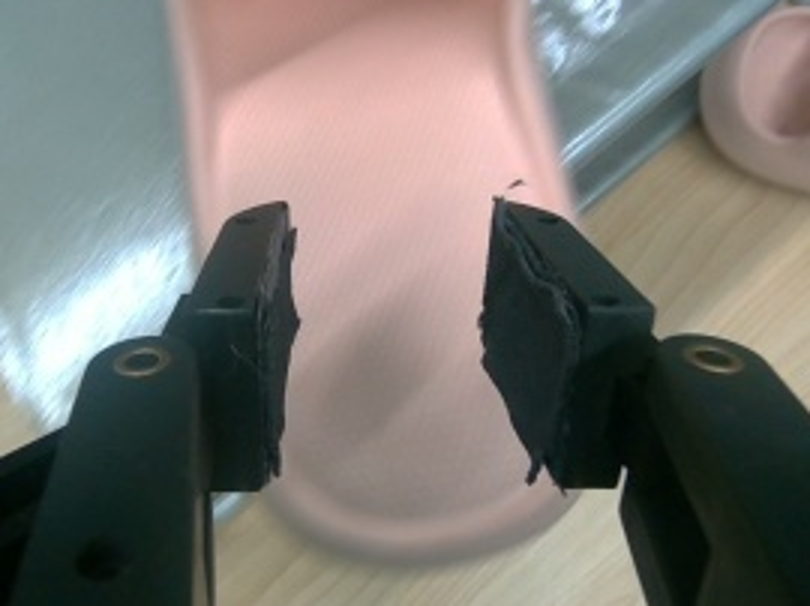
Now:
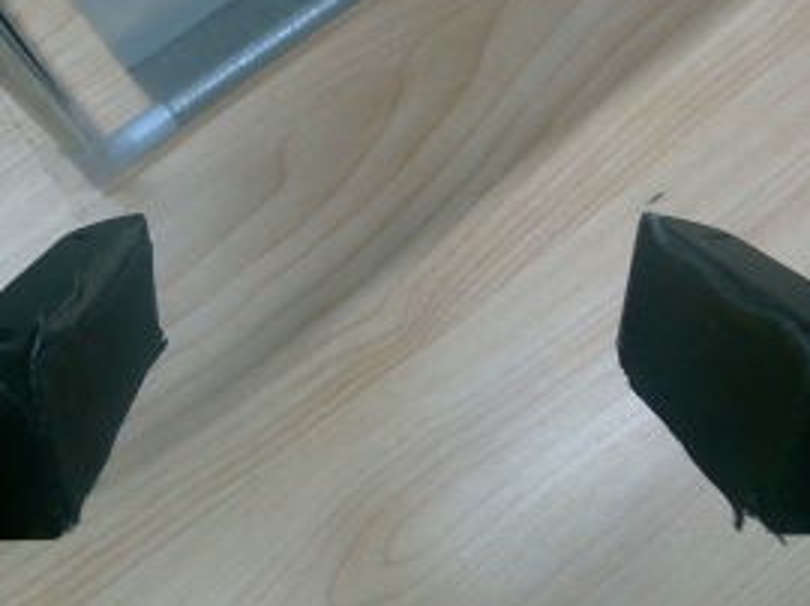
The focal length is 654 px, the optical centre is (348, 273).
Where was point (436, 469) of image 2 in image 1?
out of view
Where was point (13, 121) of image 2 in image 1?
hidden
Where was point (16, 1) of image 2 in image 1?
hidden
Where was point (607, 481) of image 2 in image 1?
out of view
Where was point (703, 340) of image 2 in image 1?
on the gripper
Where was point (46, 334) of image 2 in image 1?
on the gripper
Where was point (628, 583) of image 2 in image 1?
out of view
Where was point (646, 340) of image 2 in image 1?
on the gripper
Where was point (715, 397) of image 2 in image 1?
on the gripper
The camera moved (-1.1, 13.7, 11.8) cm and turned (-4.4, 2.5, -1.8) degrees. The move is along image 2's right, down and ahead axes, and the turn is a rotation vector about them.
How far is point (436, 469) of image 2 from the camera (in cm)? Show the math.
Match in image 1: out of view, so can't triangulate
Estimated depth ≈ 20.6 cm
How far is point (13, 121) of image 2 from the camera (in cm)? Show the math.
Match in image 1: hidden, so can't triangulate
Estimated depth ≈ 22.5 cm
